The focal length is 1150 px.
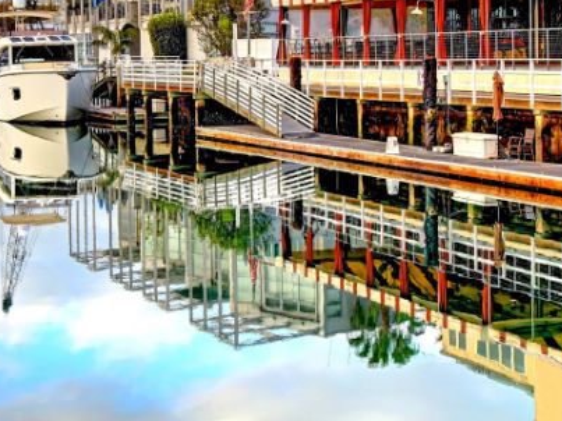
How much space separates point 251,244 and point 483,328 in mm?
7702

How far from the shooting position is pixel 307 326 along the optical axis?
677 inches

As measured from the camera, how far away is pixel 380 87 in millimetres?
34705

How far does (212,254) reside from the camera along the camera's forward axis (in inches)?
904

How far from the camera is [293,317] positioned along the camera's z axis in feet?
58.2

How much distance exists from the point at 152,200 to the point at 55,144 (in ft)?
56.7

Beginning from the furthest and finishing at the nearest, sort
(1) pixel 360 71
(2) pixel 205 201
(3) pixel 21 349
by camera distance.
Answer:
(1) pixel 360 71, (2) pixel 205 201, (3) pixel 21 349

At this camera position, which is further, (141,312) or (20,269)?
(20,269)

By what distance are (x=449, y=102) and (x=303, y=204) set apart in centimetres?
640

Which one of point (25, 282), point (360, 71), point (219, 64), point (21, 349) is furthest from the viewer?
point (219, 64)

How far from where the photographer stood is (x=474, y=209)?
85.1ft

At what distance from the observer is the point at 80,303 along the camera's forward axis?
1919cm

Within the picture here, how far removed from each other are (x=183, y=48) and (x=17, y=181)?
27059 mm

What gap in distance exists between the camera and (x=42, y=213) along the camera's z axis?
2939cm

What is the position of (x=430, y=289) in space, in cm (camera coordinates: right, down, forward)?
(232, 123, 1890)

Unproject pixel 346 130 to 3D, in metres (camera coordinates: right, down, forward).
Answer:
(2.18, -2.74, 39.54)

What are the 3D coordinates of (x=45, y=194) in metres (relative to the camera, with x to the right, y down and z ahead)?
(-6.92, -0.44, 33.34)

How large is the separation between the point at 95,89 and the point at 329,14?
493 inches

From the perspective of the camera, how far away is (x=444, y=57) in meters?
36.2

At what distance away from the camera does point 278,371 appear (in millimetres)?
14939

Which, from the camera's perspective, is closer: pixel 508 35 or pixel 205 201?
pixel 205 201

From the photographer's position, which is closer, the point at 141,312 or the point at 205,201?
the point at 141,312

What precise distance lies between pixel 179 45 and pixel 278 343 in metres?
47.1
